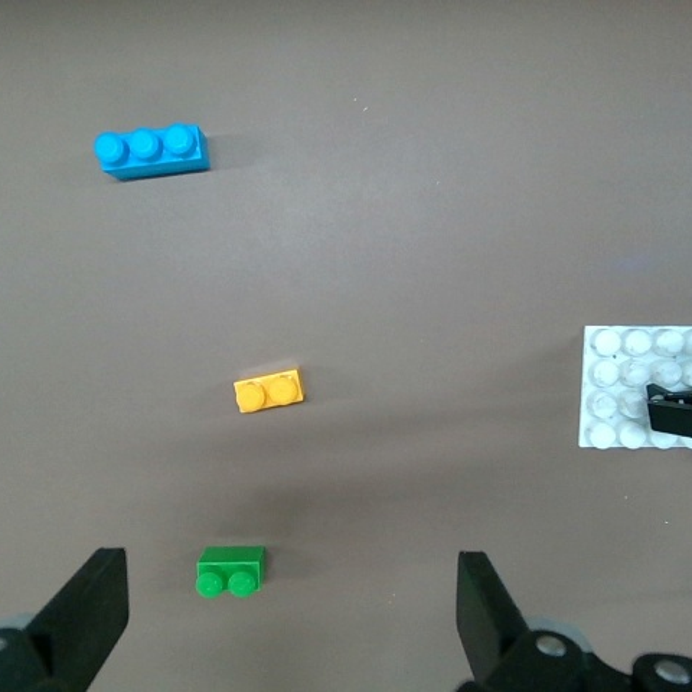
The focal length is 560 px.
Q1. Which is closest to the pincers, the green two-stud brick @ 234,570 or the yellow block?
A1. the yellow block

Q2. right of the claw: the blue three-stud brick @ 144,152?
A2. no

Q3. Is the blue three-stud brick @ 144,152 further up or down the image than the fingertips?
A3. up

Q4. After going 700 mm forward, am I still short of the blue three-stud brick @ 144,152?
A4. no

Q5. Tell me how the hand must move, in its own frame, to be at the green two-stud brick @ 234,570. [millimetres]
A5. 87 mm left, then 192 mm down, then 383 mm forward

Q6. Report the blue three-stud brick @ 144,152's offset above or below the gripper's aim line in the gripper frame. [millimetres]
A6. 213 mm up

